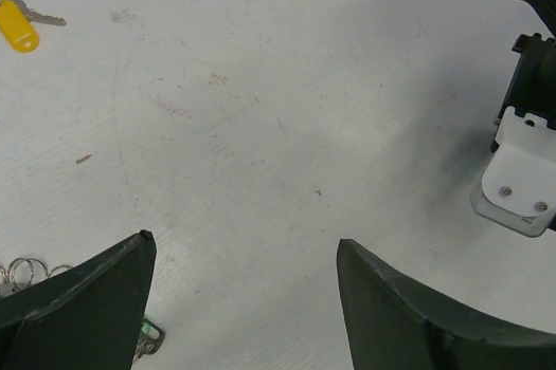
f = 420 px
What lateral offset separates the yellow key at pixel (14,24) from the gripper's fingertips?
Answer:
left: 193 mm
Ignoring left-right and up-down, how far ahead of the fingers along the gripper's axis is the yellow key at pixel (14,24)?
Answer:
232 mm
